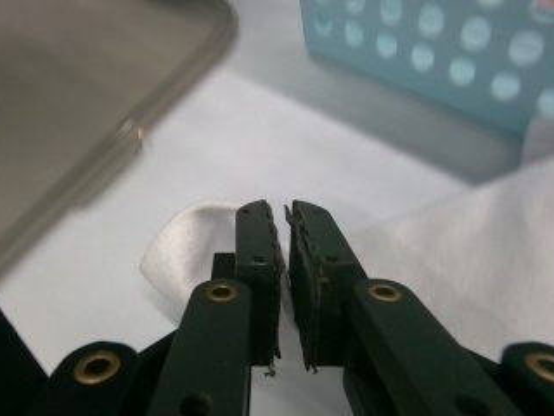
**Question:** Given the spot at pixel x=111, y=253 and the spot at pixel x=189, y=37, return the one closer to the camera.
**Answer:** The spot at pixel x=111, y=253

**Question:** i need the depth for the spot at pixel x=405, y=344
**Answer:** 5.9 cm

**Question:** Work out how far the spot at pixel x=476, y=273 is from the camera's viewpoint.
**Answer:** 12.4 cm

